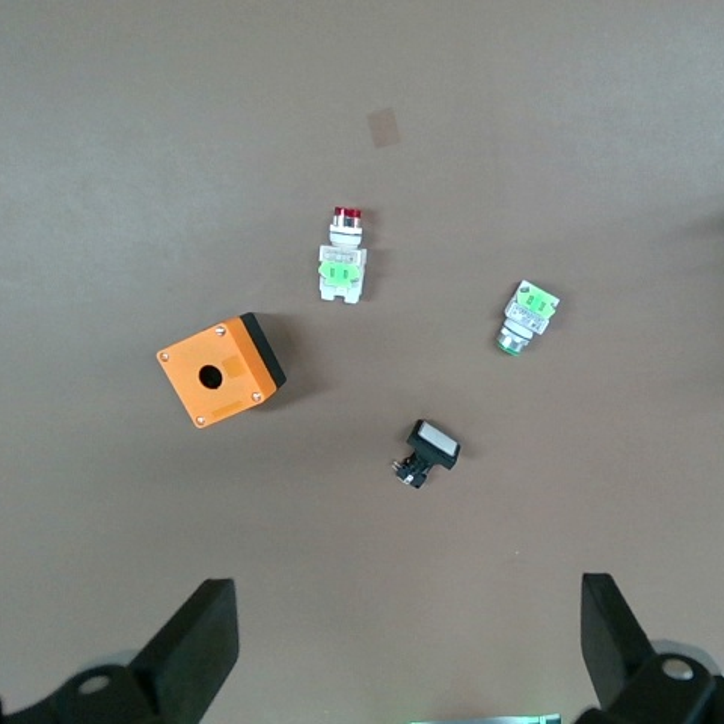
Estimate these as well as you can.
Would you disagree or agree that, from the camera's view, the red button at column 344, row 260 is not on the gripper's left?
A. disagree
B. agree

A

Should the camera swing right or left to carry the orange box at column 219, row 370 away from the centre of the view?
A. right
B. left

A

